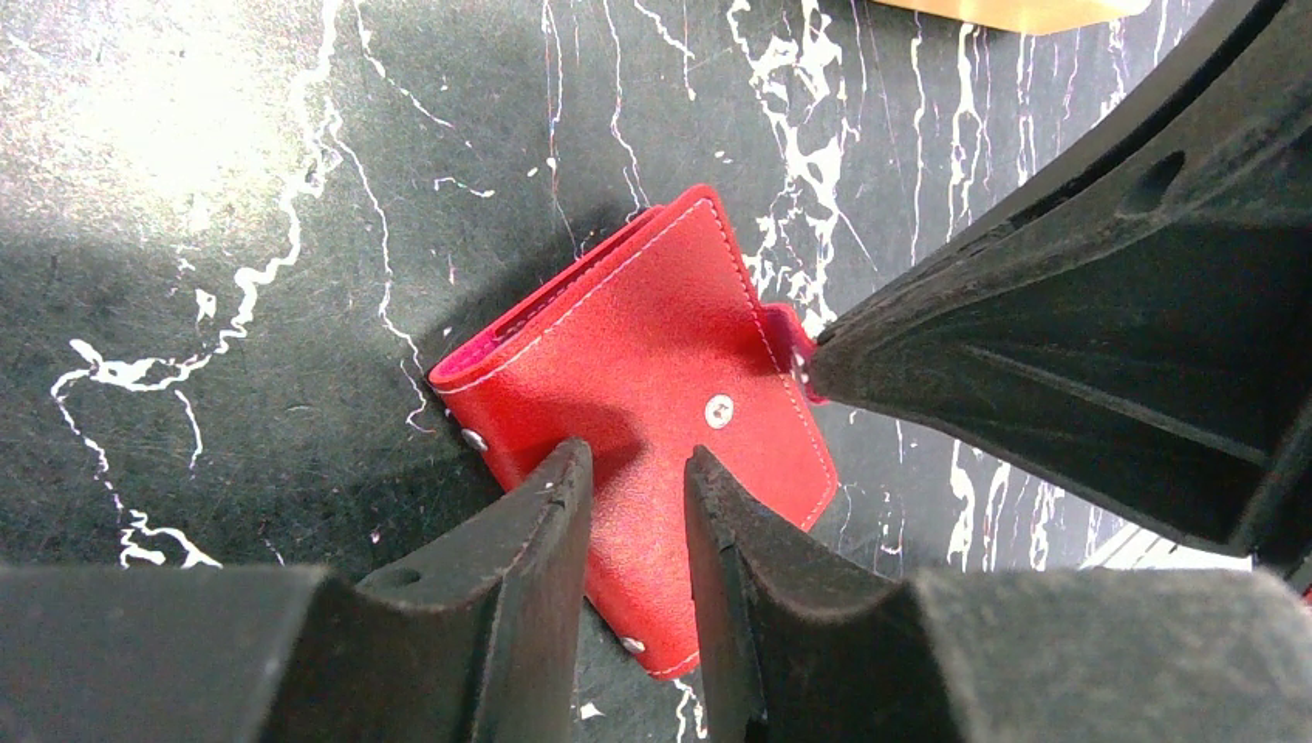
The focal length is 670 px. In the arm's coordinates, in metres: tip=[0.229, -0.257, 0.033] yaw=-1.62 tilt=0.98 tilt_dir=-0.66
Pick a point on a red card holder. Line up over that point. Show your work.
Red card holder: at (635, 359)
Going straight down, the gripper lands at: (613, 451)
Gap right in the image ≈ 0.004 m
Gap up in the image ≈ 0.021 m
Image right, in the arm's axes = (cos(yaw), sin(yaw)) = (cos(-1.62), sin(-1.62)) = (-0.049, -0.999)
Image up, in the arm's axes = (-sin(yaw), cos(yaw)) = (0.999, -0.049)
Move = gap right × image right + gap up × image up = 0.004 × (-0.049, -0.999) + 0.021 × (0.999, -0.049) = (0.021, -0.005) m
New position = tip + move = (0.229, -0.257) + (0.021, -0.005) = (0.250, -0.262) m
Length of the move = √(0.021² + (-0.005)²) = 0.022 m
Lined up before moving (within 0.02 m)? 0.022 ≥ 0.02, so no
